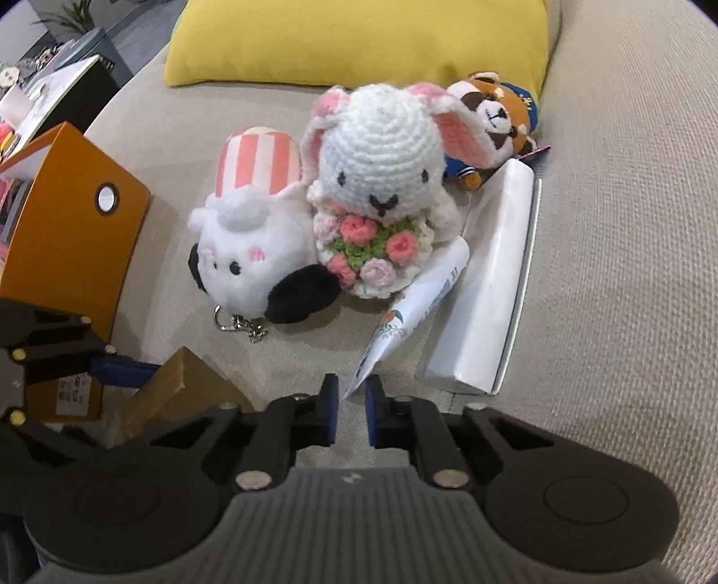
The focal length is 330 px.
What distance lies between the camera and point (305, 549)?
40 mm

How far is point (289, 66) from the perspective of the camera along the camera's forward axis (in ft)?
0.843

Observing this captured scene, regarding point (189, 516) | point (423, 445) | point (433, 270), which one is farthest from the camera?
point (433, 270)

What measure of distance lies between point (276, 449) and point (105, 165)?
0.273 meters

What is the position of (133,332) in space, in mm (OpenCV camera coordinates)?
(-199, 21, 242)

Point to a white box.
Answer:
(488, 287)

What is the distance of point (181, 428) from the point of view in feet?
0.239

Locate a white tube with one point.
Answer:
(417,314)

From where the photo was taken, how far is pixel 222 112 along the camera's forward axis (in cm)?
29.9

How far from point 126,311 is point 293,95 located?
0.263m

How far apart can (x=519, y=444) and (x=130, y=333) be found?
0.296 m

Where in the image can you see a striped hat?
(259, 161)

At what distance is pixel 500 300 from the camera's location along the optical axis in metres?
0.168

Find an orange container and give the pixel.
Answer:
[67,242]

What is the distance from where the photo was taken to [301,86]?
287 millimetres

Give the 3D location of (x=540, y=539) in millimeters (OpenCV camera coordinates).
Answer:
(29, 37, 39)

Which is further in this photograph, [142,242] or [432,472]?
[142,242]

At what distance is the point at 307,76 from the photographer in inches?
10.61

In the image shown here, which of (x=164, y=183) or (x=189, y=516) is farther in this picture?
(x=164, y=183)

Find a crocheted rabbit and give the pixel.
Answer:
(382, 170)

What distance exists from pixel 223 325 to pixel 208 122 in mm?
237

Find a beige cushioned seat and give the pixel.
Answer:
(605, 224)

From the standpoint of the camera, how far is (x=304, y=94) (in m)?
0.282
